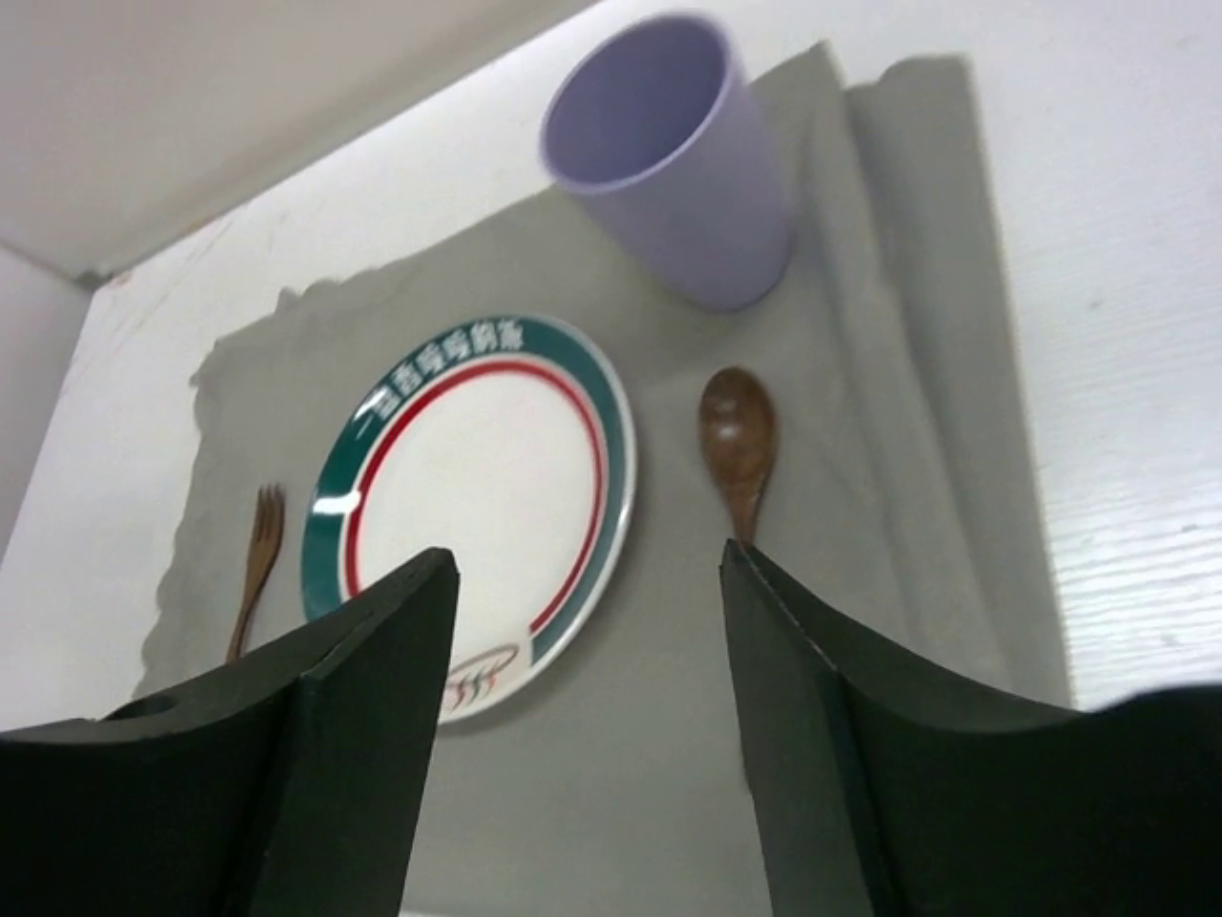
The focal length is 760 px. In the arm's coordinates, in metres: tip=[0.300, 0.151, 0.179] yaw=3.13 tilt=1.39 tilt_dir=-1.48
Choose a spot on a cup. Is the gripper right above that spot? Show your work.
Cup: at (655, 138)
Where the gripper would land: (822, 693)
Gap right in the image ≈ -0.018 m
Gap up in the image ≈ 0.216 m
Image right, in the arm's axes = (cos(yaw), sin(yaw)) = (cos(3.13), sin(3.13)) = (-1.000, 0.012)
Image up, in the arm's axes = (-sin(yaw), cos(yaw)) = (-0.012, -1.000)
Move = gap right × image right + gap up × image up = -0.018 × (-1.000, 0.012) + 0.216 × (-0.012, -1.000) = (0.015, -0.216) m
Target = tip + move = (0.300, 0.151) + (0.015, -0.216) = (0.315, -0.065) m
Distance to move = √(0.015² + (-0.216)²) = 0.217 m
Lined up (within 0.02 m)? 0.217 ≥ 0.02, so no
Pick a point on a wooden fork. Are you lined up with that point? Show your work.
Wooden fork: at (270, 511)
Where the gripper would land: (822, 693)
Gap right in the image ≈ -0.319 m
Gap up in the image ≈ 0.139 m
Image right, in the arm's axes = (cos(yaw), sin(yaw)) = (cos(3.13), sin(3.13)) = (-1.000, 0.012)
Image up, in the arm's axes = (-sin(yaw), cos(yaw)) = (-0.012, -1.000)
Move = gap right × image right + gap up × image up = -0.319 × (-1.000, 0.012) + 0.139 × (-0.012, -1.000) = (0.317, -0.143) m
Target = tip + move = (0.300, 0.151) + (0.317, -0.143) = (0.617, 0.008) m
Distance to move = √(0.317² + (-0.143)²) = 0.348 m
Lined up (within 0.02 m)? 0.348 ≥ 0.02, so no
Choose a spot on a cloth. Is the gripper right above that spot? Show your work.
Cloth: at (592, 797)
Where the gripper would land: (822, 693)
Gap right in the image ≈ -0.096 m
Gap up in the image ≈ -0.029 m
Image right, in the arm's axes = (cos(yaw), sin(yaw)) = (cos(3.13), sin(3.13)) = (-1.000, 0.012)
Image up, in the arm's axes = (-sin(yaw), cos(yaw)) = (-0.012, -1.000)
Move = gap right × image right + gap up × image up = -0.096 × (-1.000, 0.012) + (-0.029) × (-0.012, -1.000) = (0.096, 0.028) m
Target = tip + move = (0.300, 0.151) + (0.096, 0.028) = (0.396, 0.179) m
Distance to move = √(0.096² + 0.028²) = 0.100 m
Lined up (within 0.02 m)? 0.100 ≥ 0.02, so no
